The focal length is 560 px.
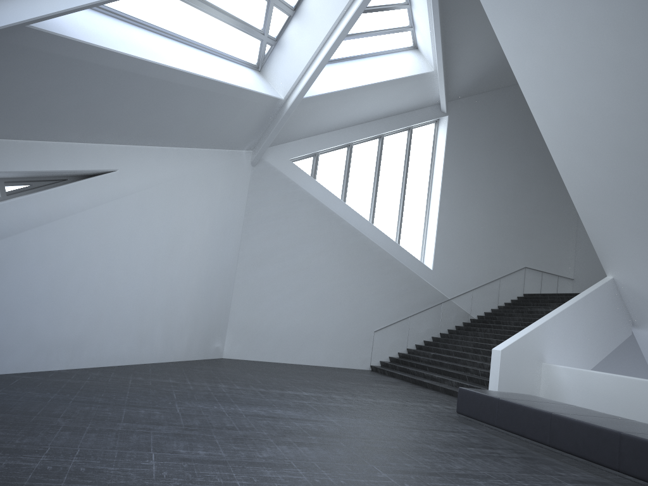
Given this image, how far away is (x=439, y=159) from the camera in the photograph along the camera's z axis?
827 inches

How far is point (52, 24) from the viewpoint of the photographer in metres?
7.34

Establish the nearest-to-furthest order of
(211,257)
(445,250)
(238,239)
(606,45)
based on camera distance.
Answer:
(606,45) < (211,257) < (238,239) < (445,250)

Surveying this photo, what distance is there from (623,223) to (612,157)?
2289 millimetres

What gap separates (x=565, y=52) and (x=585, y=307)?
6995mm

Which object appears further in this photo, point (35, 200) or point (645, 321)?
point (645, 321)

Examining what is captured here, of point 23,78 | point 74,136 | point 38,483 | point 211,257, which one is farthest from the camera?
point 211,257

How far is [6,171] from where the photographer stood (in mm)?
8199

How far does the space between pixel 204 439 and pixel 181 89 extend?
23.2 feet

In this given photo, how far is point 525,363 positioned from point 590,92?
6029mm

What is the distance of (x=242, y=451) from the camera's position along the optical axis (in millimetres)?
5537

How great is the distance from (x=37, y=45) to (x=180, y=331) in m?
7.60

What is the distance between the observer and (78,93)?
338 inches

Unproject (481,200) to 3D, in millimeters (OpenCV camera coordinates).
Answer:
(6118, -1662, 21832)

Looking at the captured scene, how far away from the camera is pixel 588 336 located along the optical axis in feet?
49.2

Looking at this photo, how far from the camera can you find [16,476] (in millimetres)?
3969

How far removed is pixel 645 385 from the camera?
10.5m

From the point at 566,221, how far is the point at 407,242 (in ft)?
29.3

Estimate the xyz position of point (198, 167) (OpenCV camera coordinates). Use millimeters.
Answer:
(-2986, -1798, 13341)

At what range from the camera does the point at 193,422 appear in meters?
6.60

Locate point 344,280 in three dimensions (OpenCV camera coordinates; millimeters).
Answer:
(662, 1192, 18074)

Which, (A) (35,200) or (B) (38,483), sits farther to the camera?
(A) (35,200)

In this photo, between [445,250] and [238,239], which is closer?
[238,239]
